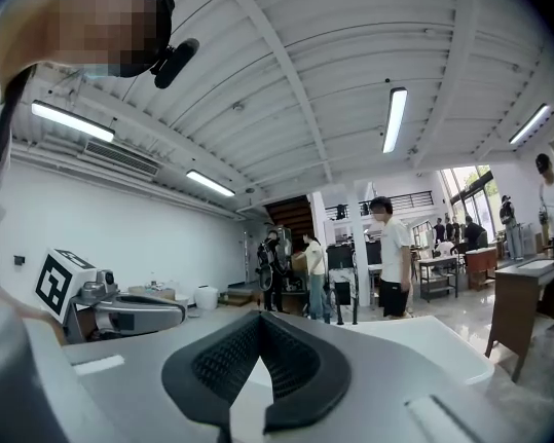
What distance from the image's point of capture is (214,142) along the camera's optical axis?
211.4 cm

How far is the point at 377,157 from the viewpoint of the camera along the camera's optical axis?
2.796 metres

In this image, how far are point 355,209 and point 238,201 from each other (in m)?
2.939

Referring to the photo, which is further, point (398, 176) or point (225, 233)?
point (225, 233)

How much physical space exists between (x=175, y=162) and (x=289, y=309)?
357.0 cm

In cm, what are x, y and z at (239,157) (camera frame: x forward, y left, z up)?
(257.1, 62.6, 111.7)

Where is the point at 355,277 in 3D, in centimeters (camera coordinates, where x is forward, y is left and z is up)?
(251.6, -138.3, -95.0)

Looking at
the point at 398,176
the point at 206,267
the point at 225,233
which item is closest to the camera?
the point at 398,176

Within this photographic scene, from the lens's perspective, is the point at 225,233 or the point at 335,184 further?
the point at 225,233

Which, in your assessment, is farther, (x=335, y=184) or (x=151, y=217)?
(x=335, y=184)

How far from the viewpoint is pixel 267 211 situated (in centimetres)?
454.9

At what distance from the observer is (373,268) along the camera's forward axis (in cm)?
267.4

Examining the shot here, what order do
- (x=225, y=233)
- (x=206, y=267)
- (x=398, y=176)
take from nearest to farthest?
1. (x=398, y=176)
2. (x=206, y=267)
3. (x=225, y=233)

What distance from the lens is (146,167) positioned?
197.8 cm

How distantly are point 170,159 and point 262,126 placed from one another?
165.4cm

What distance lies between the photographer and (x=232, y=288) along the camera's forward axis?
3999mm

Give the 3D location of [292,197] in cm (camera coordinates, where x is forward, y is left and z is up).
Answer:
(393.9, -39.2, 59.8)

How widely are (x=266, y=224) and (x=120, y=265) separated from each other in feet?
12.926

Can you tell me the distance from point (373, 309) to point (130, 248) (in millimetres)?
4552

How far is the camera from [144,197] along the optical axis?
2508mm

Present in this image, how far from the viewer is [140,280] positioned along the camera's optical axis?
84.70 inches

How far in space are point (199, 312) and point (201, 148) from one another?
10.333 ft

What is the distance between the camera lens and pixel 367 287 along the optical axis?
8.751ft
